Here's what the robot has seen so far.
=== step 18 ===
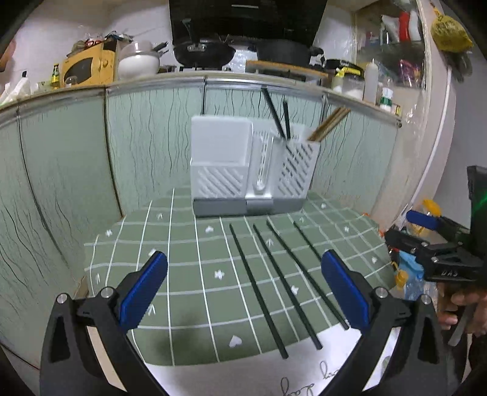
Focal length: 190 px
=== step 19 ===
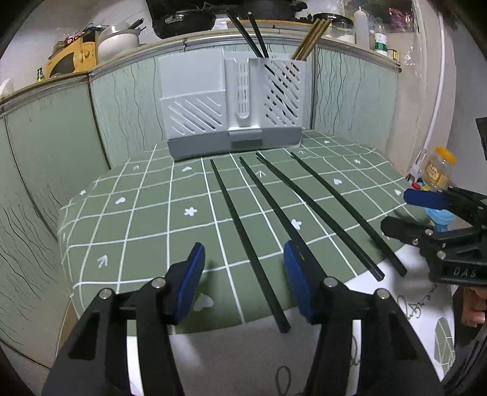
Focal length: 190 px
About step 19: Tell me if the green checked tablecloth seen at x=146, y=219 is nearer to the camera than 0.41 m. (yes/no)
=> yes
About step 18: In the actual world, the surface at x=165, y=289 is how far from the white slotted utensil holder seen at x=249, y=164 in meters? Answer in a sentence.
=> Measured in 3D, the distance from the surface at x=165, y=289 to the white slotted utensil holder seen at x=249, y=164 is 0.245 m.
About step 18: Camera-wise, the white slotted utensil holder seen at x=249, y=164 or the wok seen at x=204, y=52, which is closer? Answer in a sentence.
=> Looking at the white slotted utensil holder seen at x=249, y=164 and the wok seen at x=204, y=52, the camera sits closer to the white slotted utensil holder.
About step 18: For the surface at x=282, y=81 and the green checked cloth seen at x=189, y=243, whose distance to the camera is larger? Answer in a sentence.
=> Between the surface at x=282, y=81 and the green checked cloth seen at x=189, y=243, the one lying at greater depth is the surface at x=282, y=81.
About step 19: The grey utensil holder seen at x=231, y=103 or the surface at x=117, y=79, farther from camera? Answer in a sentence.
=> As for the grey utensil holder seen at x=231, y=103 and the surface at x=117, y=79, the farther away is the surface at x=117, y=79.
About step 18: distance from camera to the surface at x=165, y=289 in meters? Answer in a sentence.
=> Measured from the camera, the surface at x=165, y=289 is 0.216 m away.
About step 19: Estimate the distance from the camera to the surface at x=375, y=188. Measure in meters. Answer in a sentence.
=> The surface at x=375, y=188 lies at roughly 0.225 m from the camera.
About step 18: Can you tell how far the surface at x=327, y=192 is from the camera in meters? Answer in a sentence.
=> Looking through the camera, the surface at x=327, y=192 is about 0.781 m away.
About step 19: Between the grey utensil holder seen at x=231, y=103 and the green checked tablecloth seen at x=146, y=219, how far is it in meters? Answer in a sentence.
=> A string stretched from the green checked tablecloth seen at x=146, y=219 to the grey utensil holder seen at x=231, y=103 would measure 0.211 m.
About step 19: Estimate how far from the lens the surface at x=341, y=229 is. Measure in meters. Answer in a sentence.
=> The range from the camera to the surface at x=341, y=229 is 0.167 m.
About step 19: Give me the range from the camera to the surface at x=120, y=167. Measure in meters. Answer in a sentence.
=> The distance from the camera to the surface at x=120, y=167 is 0.291 m.
